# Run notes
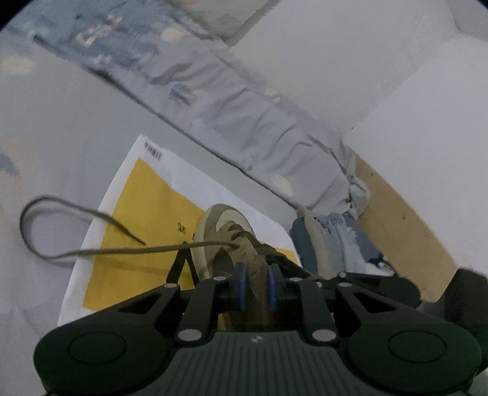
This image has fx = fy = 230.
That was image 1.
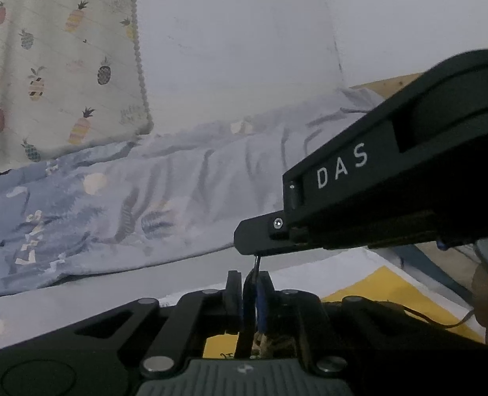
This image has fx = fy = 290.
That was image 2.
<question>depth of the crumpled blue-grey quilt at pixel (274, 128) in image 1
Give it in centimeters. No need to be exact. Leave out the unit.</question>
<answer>84</answer>
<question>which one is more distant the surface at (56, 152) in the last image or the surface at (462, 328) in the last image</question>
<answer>surface at (56, 152) in the last image</answer>
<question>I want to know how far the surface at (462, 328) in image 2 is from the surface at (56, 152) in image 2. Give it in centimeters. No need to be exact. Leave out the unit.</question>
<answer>141</answer>
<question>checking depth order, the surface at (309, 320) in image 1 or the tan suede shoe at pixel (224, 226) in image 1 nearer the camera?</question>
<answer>surface at (309, 320) in image 1</answer>
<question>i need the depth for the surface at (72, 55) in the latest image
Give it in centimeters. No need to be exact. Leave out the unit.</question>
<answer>105</answer>
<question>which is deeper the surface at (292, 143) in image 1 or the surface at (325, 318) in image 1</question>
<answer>surface at (292, 143) in image 1</answer>
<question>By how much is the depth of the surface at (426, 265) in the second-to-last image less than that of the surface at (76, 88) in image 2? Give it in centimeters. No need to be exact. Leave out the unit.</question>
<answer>28</answer>
